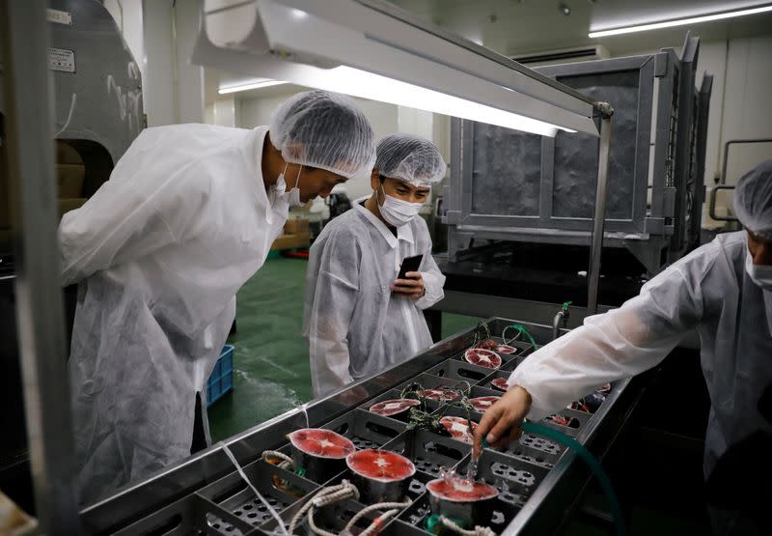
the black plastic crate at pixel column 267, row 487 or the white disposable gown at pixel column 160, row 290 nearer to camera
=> the black plastic crate
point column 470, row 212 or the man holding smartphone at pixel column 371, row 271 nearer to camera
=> the man holding smartphone at pixel column 371, row 271
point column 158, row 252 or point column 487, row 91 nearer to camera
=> point column 487, row 91
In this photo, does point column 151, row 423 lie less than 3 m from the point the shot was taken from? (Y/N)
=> Y
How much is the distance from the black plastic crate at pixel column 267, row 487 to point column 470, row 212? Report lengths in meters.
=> About 2.15 m, straight-line.
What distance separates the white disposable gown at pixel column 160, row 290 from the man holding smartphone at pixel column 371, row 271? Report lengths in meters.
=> I'd say 0.77 m.
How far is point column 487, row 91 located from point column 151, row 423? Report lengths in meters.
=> 1.24 m or so.
